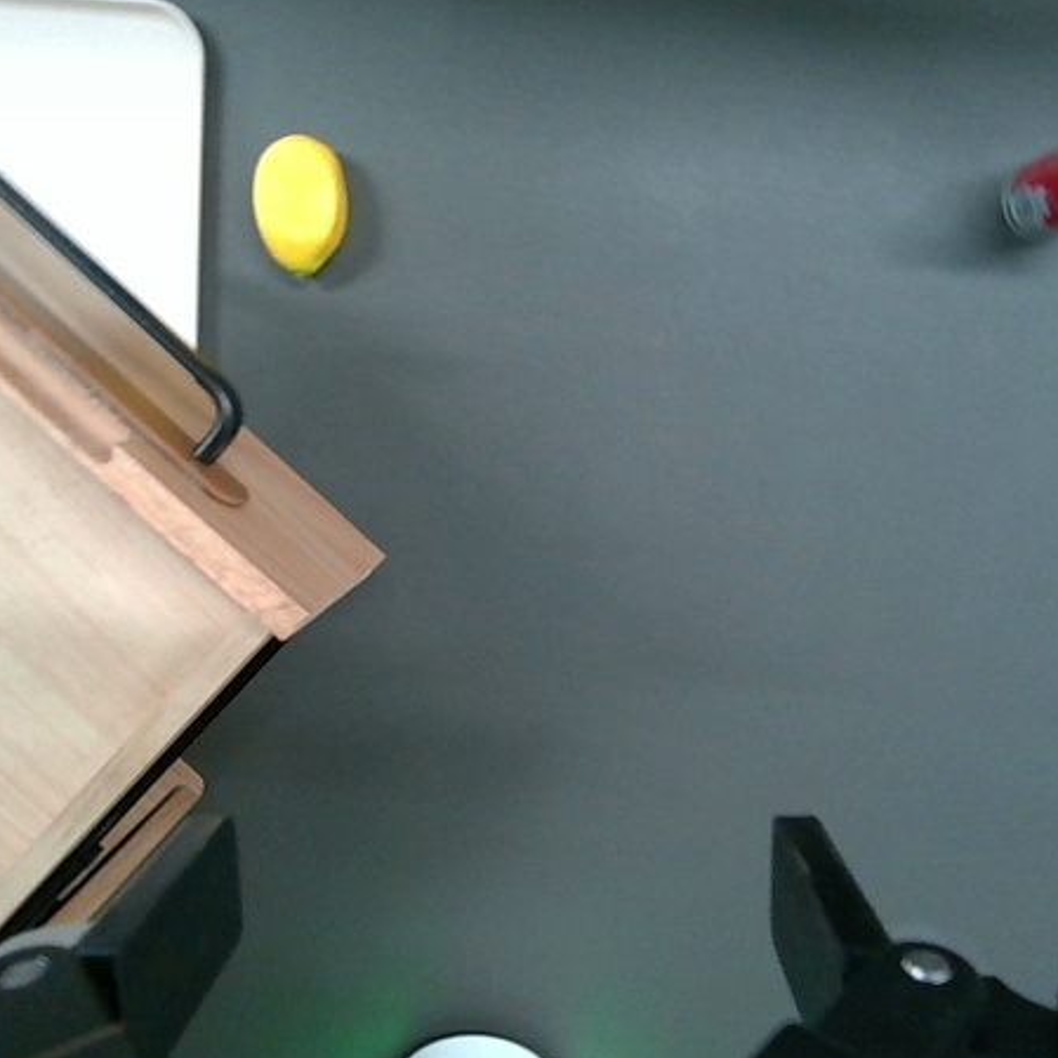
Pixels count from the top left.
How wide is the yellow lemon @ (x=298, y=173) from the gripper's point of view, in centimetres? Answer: 5.7 cm
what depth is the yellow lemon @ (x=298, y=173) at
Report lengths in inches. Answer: 22.0 in
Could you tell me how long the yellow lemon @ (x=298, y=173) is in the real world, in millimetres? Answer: 84 mm
